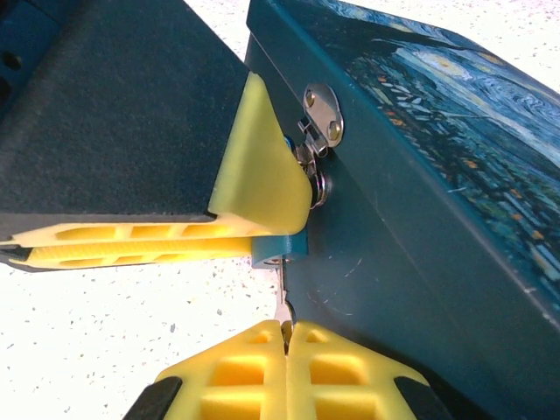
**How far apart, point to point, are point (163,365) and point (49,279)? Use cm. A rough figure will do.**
10 cm

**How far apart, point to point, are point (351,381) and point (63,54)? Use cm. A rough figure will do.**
8 cm

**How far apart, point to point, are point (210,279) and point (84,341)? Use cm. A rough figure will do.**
8 cm

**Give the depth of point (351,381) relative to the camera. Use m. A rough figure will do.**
0.07 m

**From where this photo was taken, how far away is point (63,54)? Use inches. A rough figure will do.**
2 in

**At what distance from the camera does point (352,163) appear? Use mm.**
79 mm

